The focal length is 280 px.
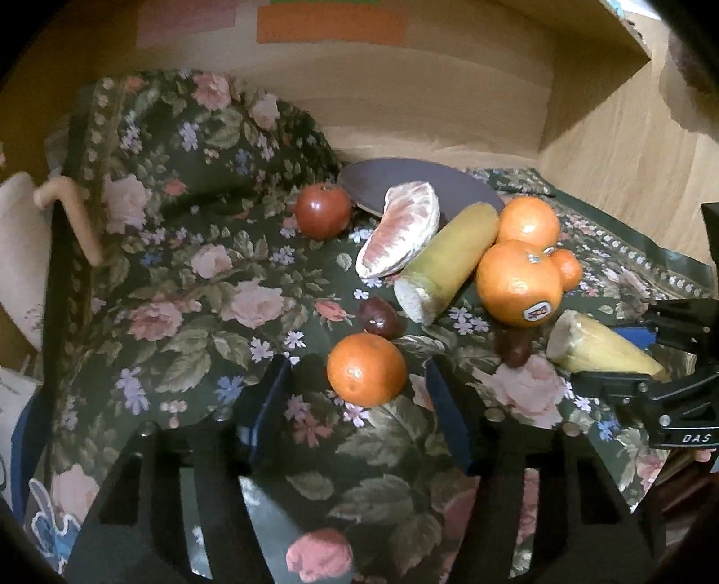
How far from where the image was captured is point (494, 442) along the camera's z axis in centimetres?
6.2

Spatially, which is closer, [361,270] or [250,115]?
[361,270]

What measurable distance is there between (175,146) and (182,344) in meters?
0.188

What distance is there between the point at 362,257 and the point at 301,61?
0.960ft

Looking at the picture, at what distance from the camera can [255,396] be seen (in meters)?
0.084

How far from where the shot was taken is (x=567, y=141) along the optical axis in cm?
34.3

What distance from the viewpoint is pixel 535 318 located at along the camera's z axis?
14.1 cm

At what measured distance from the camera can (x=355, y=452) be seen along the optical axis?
9.9cm

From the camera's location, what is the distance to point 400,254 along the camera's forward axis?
189mm

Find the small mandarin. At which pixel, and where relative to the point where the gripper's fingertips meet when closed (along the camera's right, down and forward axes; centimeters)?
(366, 369), offset (0.3, -0.4, -2.7)

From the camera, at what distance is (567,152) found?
35.0cm

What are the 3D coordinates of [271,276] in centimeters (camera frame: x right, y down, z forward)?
(-6.2, -1.0, 18.8)

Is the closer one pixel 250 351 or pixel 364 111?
pixel 250 351

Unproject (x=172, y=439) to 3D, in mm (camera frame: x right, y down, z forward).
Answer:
(-57, 46, 61)

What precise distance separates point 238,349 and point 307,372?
39 mm

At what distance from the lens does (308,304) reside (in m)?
0.167

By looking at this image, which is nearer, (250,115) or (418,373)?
(418,373)

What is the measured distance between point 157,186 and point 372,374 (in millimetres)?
245

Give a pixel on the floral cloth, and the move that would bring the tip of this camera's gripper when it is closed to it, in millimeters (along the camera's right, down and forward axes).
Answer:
[179,314], offset (-111, -20, 14)
